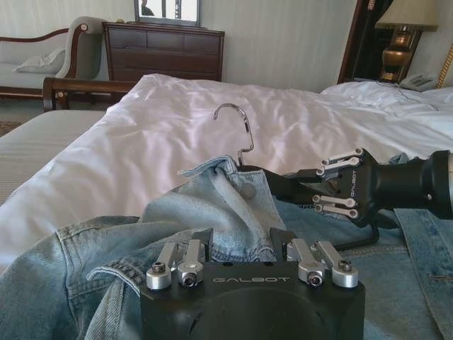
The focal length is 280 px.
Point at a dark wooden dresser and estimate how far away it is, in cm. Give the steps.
Location: (140, 49)
Edges: (107, 51), (222, 54)
Apparent size = sqrt((222 - 107)**2 + (54 - 51)**2) = 115 px
Real size ~ 112.9 cm
Depth = focal length * real size / apparent size = 280 * 112.9 / 115 = 274.9 cm
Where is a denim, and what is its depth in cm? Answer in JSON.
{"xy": [71, 287], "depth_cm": 22.7}
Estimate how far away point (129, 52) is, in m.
2.72
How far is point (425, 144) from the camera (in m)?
0.81
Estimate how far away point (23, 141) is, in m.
1.04
